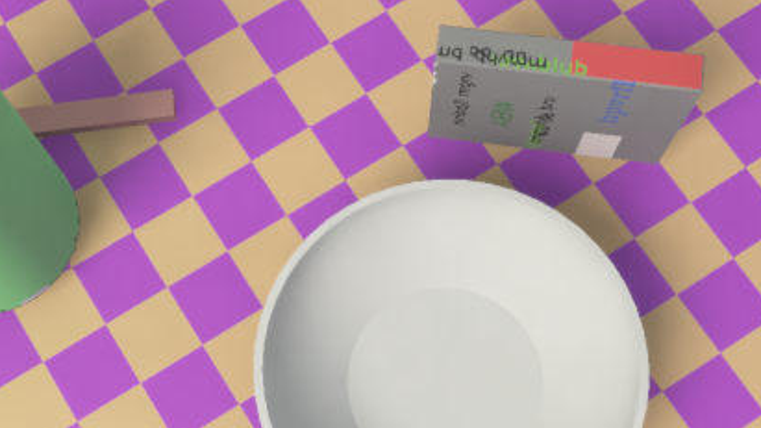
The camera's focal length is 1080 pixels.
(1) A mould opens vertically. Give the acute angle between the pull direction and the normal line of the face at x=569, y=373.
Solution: Approximately 32 degrees.
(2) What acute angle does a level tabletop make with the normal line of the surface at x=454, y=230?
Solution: Approximately 47 degrees.
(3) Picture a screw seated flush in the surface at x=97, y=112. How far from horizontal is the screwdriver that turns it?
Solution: Approximately 90 degrees.
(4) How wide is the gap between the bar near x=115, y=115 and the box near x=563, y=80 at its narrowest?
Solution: Approximately 10.7 centimetres.
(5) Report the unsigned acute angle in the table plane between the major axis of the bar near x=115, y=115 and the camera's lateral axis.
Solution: Approximately 8 degrees.
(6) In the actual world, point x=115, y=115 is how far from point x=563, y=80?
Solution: Approximately 18.8 centimetres.
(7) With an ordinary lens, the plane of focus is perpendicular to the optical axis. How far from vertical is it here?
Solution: Approximately 70 degrees.
